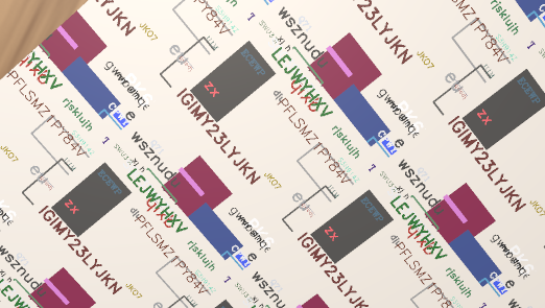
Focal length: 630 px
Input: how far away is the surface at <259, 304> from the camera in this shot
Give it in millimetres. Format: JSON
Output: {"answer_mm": 243}
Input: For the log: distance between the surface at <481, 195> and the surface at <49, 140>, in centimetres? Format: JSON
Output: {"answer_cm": 16.2}
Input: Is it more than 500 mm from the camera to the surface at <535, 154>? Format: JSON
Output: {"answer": false}
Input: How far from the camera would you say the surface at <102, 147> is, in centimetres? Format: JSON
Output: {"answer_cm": 23.3}
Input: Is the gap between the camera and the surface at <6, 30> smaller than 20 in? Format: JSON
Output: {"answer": true}
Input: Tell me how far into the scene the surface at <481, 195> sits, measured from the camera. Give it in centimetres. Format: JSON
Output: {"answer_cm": 23.3}
